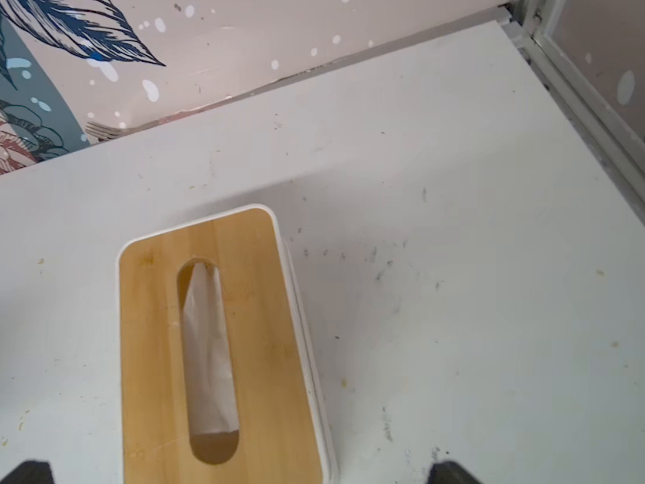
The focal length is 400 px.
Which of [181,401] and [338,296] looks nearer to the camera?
[181,401]

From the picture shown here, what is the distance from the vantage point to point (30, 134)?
1.619ft

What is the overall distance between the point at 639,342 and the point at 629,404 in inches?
1.65

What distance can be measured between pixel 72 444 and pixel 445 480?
0.33 metres

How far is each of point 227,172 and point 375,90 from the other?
18.4 cm

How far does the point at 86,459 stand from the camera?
29.1 cm

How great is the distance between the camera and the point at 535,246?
1.182 feet

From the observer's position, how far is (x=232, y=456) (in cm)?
22.0

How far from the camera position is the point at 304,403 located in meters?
0.22

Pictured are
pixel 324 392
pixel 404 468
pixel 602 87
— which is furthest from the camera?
pixel 602 87

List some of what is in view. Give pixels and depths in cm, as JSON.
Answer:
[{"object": "folded tissue", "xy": [209, 359], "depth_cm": 23.9}, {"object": "wooden-lidded tissue box", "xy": [272, 370], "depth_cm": 22.8}]

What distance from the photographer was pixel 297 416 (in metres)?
0.22

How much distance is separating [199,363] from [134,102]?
16.38 inches

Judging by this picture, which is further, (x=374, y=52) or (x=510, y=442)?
(x=374, y=52)

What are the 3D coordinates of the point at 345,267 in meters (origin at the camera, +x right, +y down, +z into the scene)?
(0.016, 0.022, 0.363)

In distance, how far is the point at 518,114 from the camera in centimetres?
43.1

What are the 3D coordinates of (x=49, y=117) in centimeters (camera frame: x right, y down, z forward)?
(-38.0, -16.4, 48.7)

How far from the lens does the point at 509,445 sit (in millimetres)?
291
